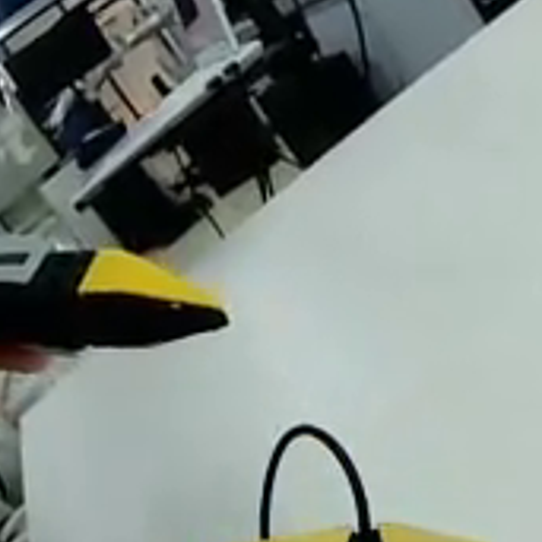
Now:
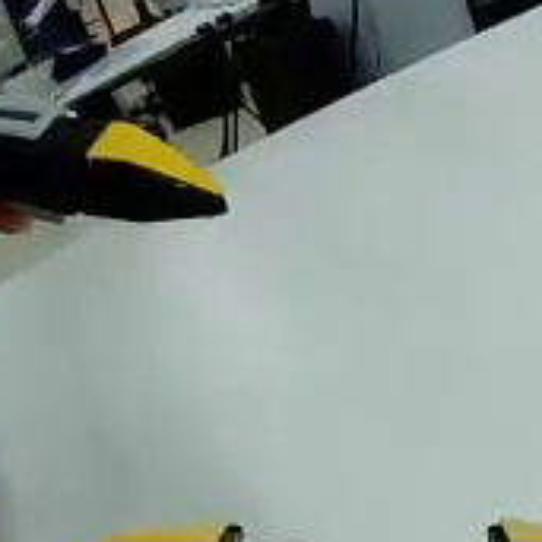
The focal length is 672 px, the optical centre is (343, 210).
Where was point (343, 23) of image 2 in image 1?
[355, 53]
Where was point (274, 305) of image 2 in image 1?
[325, 349]
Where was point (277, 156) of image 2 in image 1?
[307, 198]
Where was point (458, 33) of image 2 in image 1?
[463, 35]
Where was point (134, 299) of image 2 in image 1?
[189, 371]
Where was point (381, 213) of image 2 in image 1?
[418, 231]
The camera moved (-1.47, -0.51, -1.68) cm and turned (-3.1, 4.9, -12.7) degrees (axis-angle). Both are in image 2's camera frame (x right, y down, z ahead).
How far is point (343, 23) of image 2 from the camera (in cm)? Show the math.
Same point in image 1: (355, 53)
Lens distortion: small
Without the rotation = (355, 53) rotated by (3.1, -4.9, 12.7) degrees = (336, 15)
Disparity in y = 15 − 23 = -8 px, too small to triangulate
Depth ≈ 253.8 cm
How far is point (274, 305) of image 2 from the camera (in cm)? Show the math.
Same point in image 1: (325, 349)
Lens distortion: small
Without the rotation = (325, 349) rotated by (3.1, -4.9, 12.7) degrees = (242, 299)
Disparity in x = 242 − 274 = -32 px
Pixels from centre = 242 − 343 = -101 px
Depth = (focal length × move right − pixels from centre × move ahead) / disparity = (672 × (-1.47) − (-101) × (-1.68)) / (-32) = (-987.84 − 169.68) / (-32) = -1157.52 / (-32) = 36.2 cm
